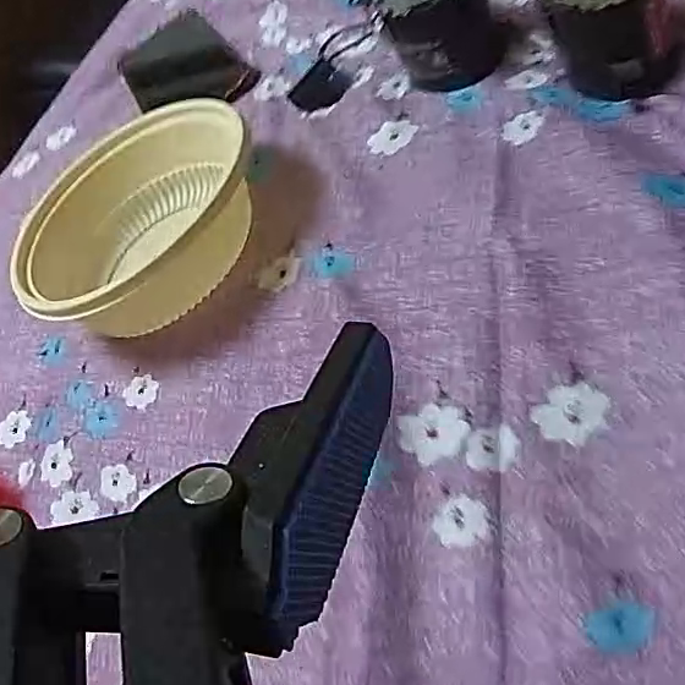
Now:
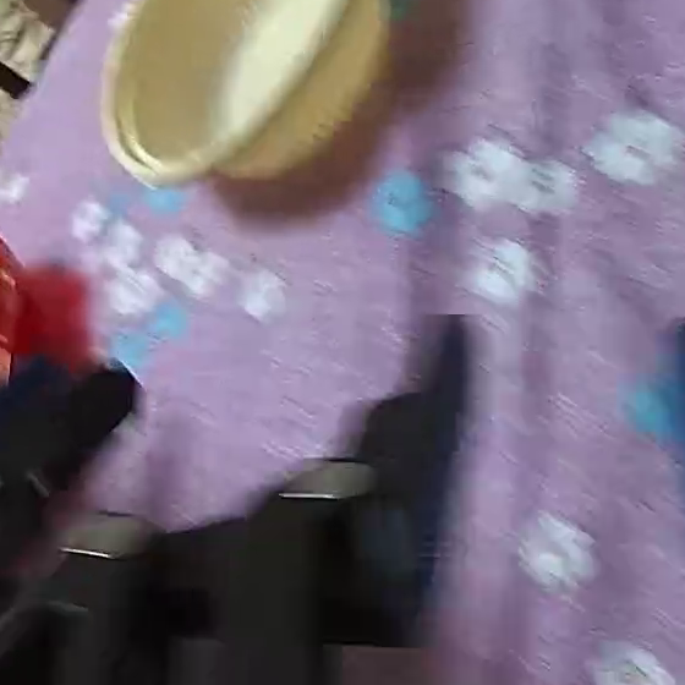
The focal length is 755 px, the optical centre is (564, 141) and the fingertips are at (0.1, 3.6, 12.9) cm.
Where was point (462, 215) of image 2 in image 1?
[418, 472]
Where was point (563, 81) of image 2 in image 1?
[505, 354]
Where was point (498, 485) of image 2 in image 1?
out of view
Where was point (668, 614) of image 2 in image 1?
out of view
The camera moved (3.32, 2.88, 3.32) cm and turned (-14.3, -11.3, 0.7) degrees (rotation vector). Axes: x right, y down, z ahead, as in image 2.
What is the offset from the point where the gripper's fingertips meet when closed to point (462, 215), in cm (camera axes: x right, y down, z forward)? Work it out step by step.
Same point in image 1: (418, 472)
Lens distortion: too large to triangulate
Estimated depth ≈ 24.1 cm
Right of the camera = (x - centre x) × depth / focal length = (462 - 564) × 24.1 / 755 = -3.3 cm
Down from the camera = (y - centre y) × depth / focal length = (215 - 141) × 24.1 / 755 = 2.4 cm
Offset = (right, down, depth) - fingertips = (-3.3, 2.4, 24.1) - (0.1, 3.6, 12.9) = (-3.4, -1.2, 11.2) cm
Between the fingers? no
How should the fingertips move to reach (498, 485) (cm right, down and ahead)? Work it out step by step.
Same point in image 1: out of view, so can't triangulate
Estimated depth ≈ 18.9 cm
Right of the camera ≈ -1.8 cm
Down from the camera ≈ 9.3 cm
Offset = (right, down, depth) - fingertips = (-1.8, 9.3, 18.9) - (0.1, 3.6, 12.9) = (-1.9, 5.7, 6.0) cm
Between the fingers? no
